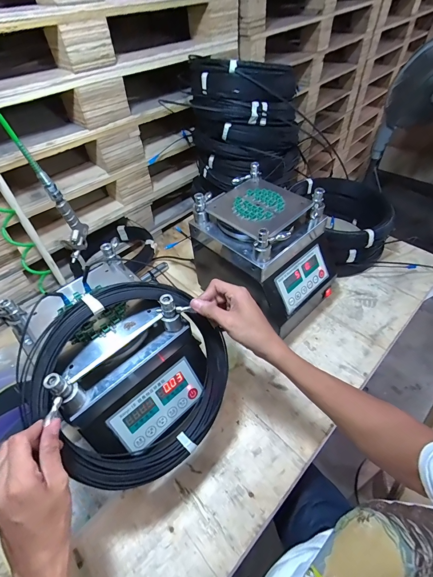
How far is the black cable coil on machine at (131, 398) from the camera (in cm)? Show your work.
Edges: (121, 283), (121, 490)
True span ≈ 31.2 cm
Apparent span = 490 − 283 = 207 px
Focal length ≈ 290 px
Distance from the camera = focal length × true span / apparent span = 290 × 31.2 / 207 = 43.7 cm
